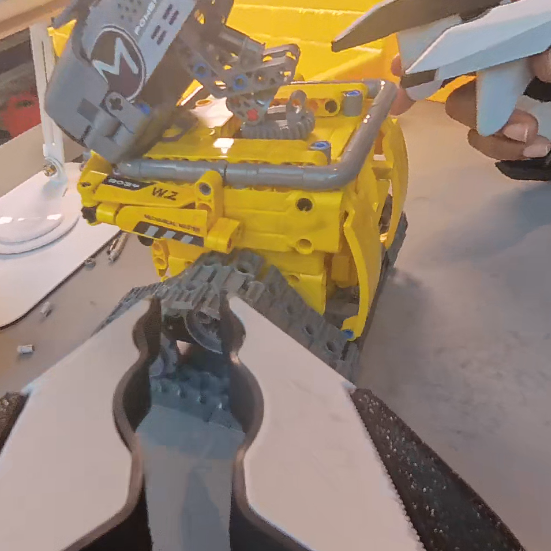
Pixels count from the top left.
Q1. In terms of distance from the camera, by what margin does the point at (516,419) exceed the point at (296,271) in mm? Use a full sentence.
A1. Taking the point at (296,271) as the reference, the point at (516,419) is farther away by 28 mm.

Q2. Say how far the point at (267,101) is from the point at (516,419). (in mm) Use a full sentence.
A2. In the real scene, the point at (267,101) and the point at (516,419) are separated by 168 mm, point to point.

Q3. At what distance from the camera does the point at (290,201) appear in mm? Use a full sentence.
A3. The depth of the point at (290,201) is 165 mm.

